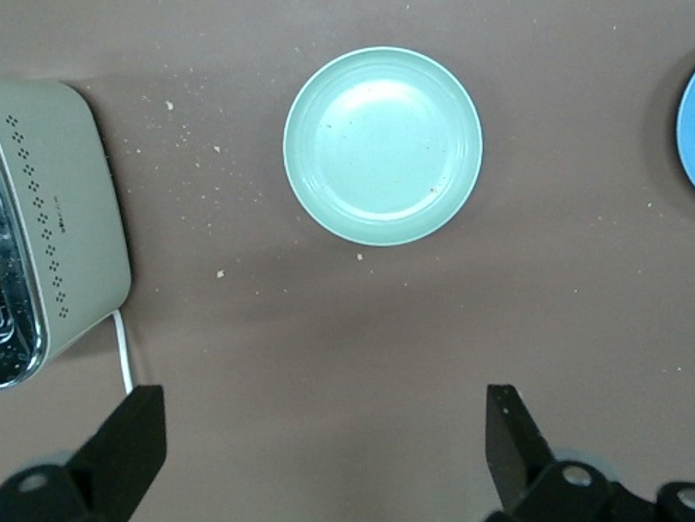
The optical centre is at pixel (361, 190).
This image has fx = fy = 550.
**Relative to the point where the closed fingertips meet, find the position of the toaster along the camera axes x right, y down, z forward. Give the answer in inches.**
[-10.0, -3.9, 10.0]

